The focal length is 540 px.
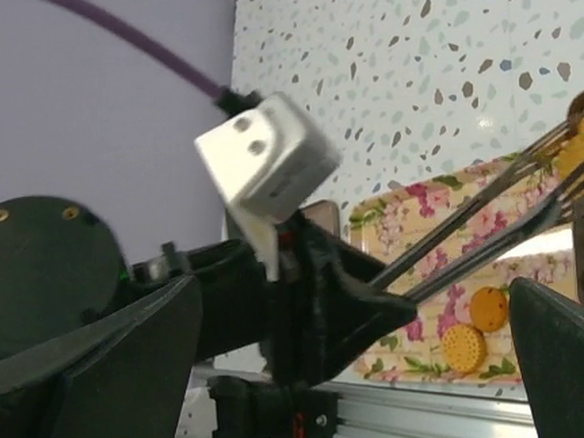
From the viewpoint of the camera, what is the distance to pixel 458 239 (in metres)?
0.540

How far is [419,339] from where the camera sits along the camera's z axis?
22.21 inches

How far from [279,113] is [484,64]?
0.418 meters

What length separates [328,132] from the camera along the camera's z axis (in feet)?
2.497

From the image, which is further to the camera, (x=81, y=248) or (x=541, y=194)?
(x=541, y=194)

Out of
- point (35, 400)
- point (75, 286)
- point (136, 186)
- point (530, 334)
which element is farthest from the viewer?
point (136, 186)

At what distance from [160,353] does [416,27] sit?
0.614m

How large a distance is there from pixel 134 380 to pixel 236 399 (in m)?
0.565

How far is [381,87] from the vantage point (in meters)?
0.685

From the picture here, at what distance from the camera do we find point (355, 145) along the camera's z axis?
2.328ft

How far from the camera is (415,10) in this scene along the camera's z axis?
2.143ft

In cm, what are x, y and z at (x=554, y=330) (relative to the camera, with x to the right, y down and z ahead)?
(5.6, 2.4, 10.8)

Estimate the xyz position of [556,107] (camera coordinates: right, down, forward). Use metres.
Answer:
(0.248, -0.105, 0.475)

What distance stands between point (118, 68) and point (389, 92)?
1.761ft

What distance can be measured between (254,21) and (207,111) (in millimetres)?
194

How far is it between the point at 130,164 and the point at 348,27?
0.449m

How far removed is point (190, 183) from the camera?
3.356ft

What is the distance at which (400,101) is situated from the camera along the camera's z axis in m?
0.651

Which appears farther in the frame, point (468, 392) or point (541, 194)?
point (468, 392)

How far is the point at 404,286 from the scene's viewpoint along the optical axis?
23.03 inches

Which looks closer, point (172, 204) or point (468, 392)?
point (468, 392)

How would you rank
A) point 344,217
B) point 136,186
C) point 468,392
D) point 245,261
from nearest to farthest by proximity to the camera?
point 245,261
point 468,392
point 344,217
point 136,186

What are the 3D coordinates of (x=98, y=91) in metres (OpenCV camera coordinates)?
(-0.326, -0.216, 0.951)
